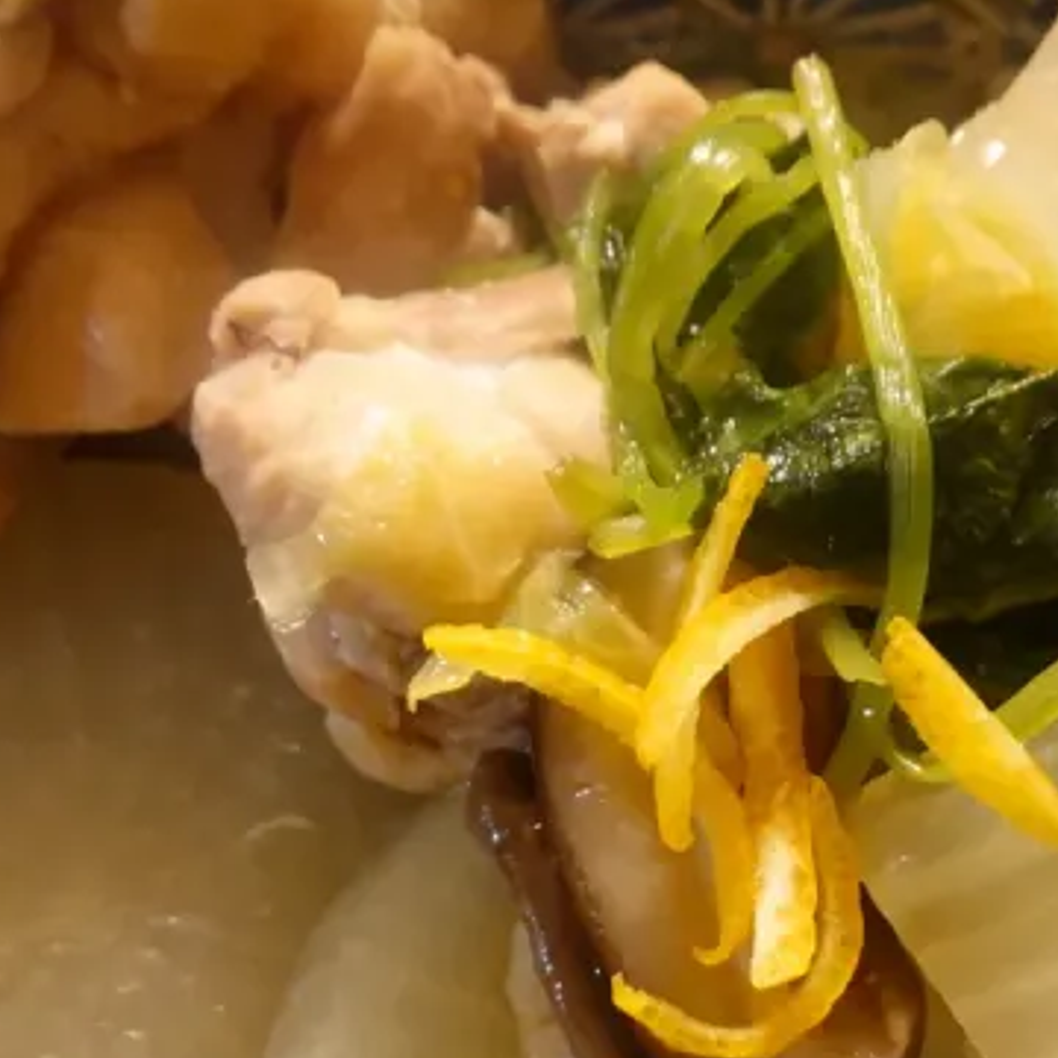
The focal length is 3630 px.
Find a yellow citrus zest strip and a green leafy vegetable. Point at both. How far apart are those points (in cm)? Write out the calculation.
Yellow citrus zest strip: at (689, 615), depth ≈ 25.2 cm
Green leafy vegetable: at (1024, 471), depth ≈ 26.3 cm
Gap across the image ≈ 2.6 cm
Depth gap = 26.3 - 25.2 = 1.1 cm
Straight-line distance = sqrt(gap across the image^2 + depth gap^2) = sqrt(2.6^2 + 1.1^2) = 2.8 cm
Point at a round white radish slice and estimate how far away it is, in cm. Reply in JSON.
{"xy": [7, 930], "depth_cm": 29.1}
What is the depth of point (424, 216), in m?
0.291
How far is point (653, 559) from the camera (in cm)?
26.0
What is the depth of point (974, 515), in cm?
26.1
